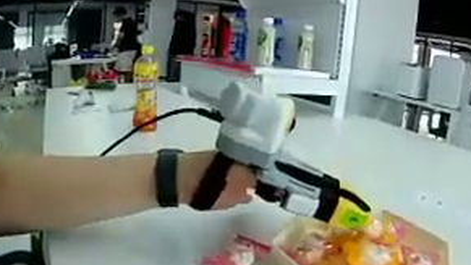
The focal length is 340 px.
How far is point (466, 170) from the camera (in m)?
0.781
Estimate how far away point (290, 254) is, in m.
0.349
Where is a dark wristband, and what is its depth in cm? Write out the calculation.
Location: (167, 197)
Endpoints: (166, 206), (167, 149)
Size in the image = sqrt((167 - 166)^2 + (206 - 149)^2) = 57 px
Actual size: about 6.3 cm
Depth = focal length * actual size / size in the image = 340 * 6.3 / 57 = 37.6 cm
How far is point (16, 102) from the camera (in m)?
4.450
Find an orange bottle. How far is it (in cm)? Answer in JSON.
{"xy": [146, 71], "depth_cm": 79.3}
